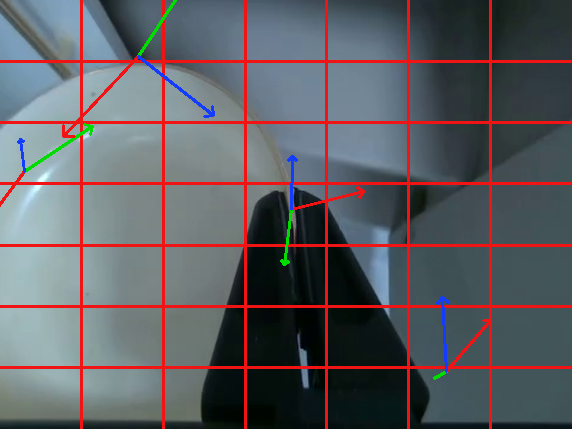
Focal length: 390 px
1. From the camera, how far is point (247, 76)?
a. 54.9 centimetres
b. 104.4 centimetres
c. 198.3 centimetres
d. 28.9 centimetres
a
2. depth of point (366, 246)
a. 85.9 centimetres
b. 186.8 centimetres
a
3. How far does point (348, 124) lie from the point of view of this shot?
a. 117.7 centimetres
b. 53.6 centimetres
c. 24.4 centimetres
b
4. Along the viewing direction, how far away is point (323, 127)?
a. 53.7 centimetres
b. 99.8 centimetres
a
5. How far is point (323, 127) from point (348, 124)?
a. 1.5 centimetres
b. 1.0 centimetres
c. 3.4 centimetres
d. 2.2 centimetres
c
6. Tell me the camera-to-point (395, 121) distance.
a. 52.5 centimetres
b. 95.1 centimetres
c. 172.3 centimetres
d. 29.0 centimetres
a
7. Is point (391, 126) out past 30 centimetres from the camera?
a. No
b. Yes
b
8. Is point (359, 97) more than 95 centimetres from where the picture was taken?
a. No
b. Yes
a
